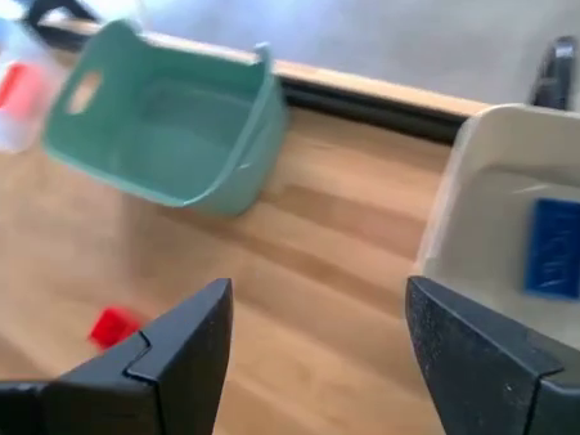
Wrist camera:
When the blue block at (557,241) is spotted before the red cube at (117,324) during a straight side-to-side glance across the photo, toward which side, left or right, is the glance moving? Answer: Left.
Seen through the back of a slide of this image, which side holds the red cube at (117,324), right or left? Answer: Right.
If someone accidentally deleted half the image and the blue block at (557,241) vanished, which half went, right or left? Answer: Right.
